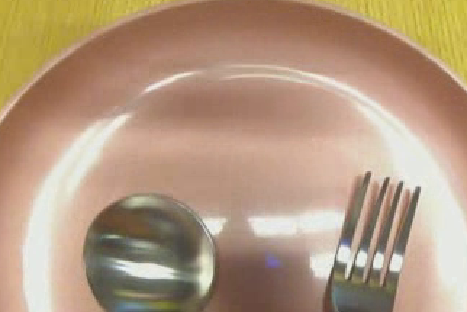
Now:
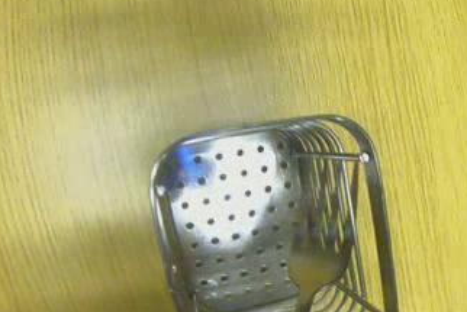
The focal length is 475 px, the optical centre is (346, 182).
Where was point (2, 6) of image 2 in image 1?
out of view
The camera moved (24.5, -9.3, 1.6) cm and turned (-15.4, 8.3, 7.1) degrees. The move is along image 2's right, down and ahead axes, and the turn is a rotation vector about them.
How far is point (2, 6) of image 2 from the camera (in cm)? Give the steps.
Match in image 1: out of view, so can't triangulate
Estimated depth ≈ 19.2 cm
